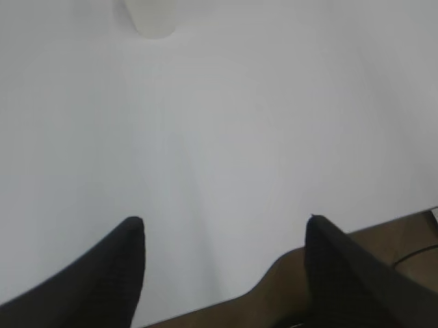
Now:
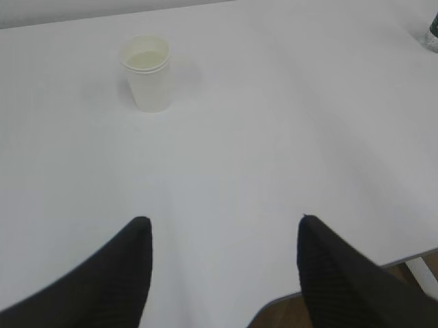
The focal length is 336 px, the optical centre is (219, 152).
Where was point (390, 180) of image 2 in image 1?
[425, 119]
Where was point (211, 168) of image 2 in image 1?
[223, 107]
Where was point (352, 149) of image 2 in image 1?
[384, 83]
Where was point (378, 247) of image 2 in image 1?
[404, 196]
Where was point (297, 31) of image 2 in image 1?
out of view
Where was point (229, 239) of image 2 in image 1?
[242, 187]
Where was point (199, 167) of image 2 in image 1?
[210, 105]
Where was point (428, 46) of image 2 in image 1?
out of view
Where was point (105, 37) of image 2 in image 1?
out of view
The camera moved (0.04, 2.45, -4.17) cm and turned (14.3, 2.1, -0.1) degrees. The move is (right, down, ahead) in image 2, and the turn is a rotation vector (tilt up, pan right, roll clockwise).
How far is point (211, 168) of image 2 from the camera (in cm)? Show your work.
In image 1: (223, 107)
Lens distortion: small
With the camera's turn undone = (223, 107) rotated by (-14.3, -2.1, 0.1) degrees = (211, 191)
Disparity in y = 191 - 168 = 23 px
Pixels from centre = 191 - 152 = 39 px
Depth = (focal length × move down - pixels from centre × move ahead) / disparity = (336 × 2.45 - 39 × (-4.17)) / 23 = (823.2 - (-162.63)) / 23 = 985.83 / 23 = 42.9 cm
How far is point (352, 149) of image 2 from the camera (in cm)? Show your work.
In image 1: (384, 83)
Lens distortion: small
With the camera's turn undone = (384, 83) rotated by (-14.3, -2.1, 0.1) degrees = (366, 169)
Disparity in y = 169 - 149 = 20 px
Pixels from centre = 169 - 152 = 17 px
Depth = (focal length × move down - pixels from centre × move ahead) / disparity = (336 × 2.45 - 17 × (-4.17)) / 20 = (823.2 - (-70.89)) / 20 = 894.09 / 20 = 44.7 cm
